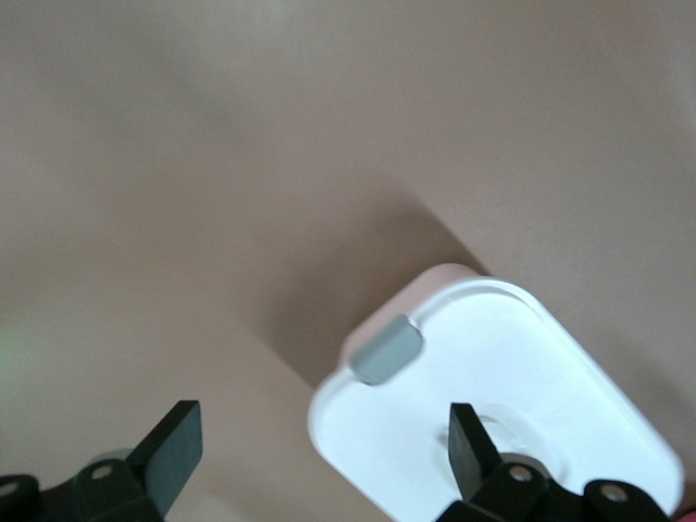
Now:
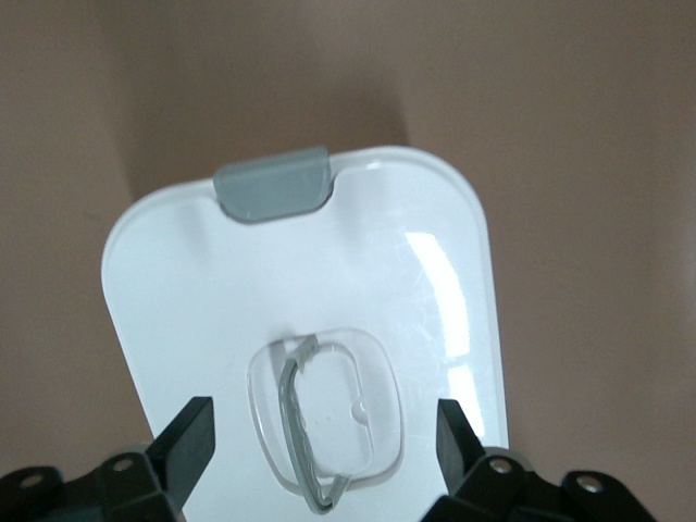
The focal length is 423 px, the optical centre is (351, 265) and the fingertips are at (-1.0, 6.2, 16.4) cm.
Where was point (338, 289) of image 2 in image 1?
[462, 387]
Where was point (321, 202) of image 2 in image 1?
[419, 347]
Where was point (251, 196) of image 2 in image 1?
[379, 367]
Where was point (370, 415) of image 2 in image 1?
[530, 447]
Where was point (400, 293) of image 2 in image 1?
[505, 367]
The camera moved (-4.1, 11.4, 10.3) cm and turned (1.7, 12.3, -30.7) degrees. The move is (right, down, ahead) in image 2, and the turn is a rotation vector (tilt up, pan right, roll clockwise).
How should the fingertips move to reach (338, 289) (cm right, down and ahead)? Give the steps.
Same point in image 1: (462, 387)
Lens distortion: small
With the camera's turn undone = (462, 387) rotated by (-1.7, -12.3, 30.7) degrees = (294, 414)
Parallax in y = 414 - 289 = 125 px
Pixels from centre = 414 - 265 = 149 px
Depth = (focal length · move down - pixels from centre · move ahead) / parallax = (423 · 11.4 - 149 · 10.3) / 125 = (4822.2 - 1534.7) / 125 = 3287.5 / 125 = 26.3 cm
Right of the camera = (x - centre x) · depth / focal length = (338 - 351) · 26.3 / 423 = -0.8 cm
Down from the camera = (y - centre y) · depth / focal length = (289 - 265) · 26.3 / 423 = 1.5 cm
Offset = (right, down, depth) - fingertips = (-0.8, 1.5, 26.3) - (-1.0, 6.2, 16.4) = (0.2, -4.7, 9.9) cm
Is that point where the fingertips would close? no
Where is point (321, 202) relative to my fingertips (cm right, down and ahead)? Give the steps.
Same point in image 1: (419, 347)
Lens distortion: small
With the camera's turn undone = (419, 347) rotated by (-1.7, -12.3, 30.7) degrees = (277, 359)
Parallax in y = 359 - 202 = 157 px
Pixels from centre = 359 - 265 = 94 px
Depth = (focal length · move down - pixels from centre · move ahead) / parallax = (423 · 11.4 - 94 · 10.3) / 157 = (4822.2 - 968.2) / 157 = 3854 / 157 = 24.5 cm
Right of the camera = (x - centre x) · depth / focal length = (321 - 351) · 24.5 / 423 = -1.7 cm
Down from the camera = (y - centre y) · depth / focal length = (202 - 265) · 24.5 / 423 = -3.6 cm
Offset = (right, down, depth) - fingertips = (-1.7, -3.6, 24.5) - (-1.0, 6.2, 16.4) = (-0.7, -9.8, 8.1) cm
Is that point where the fingertips would close? no
